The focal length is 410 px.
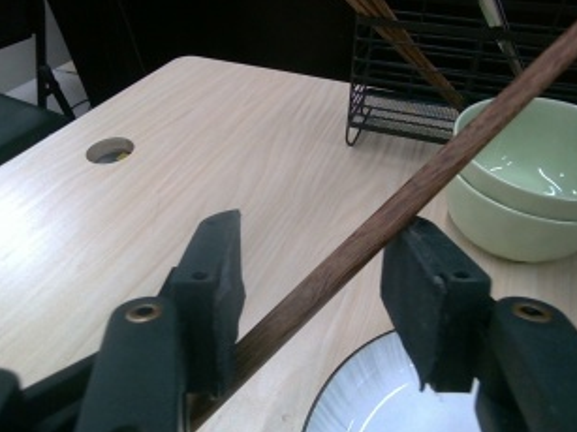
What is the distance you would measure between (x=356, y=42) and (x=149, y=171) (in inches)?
8.93

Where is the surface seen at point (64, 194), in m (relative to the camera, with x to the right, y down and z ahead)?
(-0.208, -0.020, 0.371)

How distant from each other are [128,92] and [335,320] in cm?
41.3

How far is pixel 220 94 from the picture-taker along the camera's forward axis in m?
0.516

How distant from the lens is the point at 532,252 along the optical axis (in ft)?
0.933

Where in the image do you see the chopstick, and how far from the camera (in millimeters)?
[440,171], 91 millimeters

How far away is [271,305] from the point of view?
0.282 metres

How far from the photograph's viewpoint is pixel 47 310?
27.8 cm

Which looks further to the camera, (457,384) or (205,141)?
(205,141)

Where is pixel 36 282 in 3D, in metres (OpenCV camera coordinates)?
(-0.188, 0.050, 0.296)

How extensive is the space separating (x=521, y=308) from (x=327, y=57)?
122.3cm

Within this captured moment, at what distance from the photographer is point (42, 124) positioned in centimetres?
91.6

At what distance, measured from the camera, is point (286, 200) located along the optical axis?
1.198ft

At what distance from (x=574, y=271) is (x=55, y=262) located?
1.289 ft

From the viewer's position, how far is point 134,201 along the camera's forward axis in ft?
1.194

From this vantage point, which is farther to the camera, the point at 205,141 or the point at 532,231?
the point at 205,141

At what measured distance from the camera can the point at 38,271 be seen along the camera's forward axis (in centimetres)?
30.4

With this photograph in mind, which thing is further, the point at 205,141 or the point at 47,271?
the point at 205,141
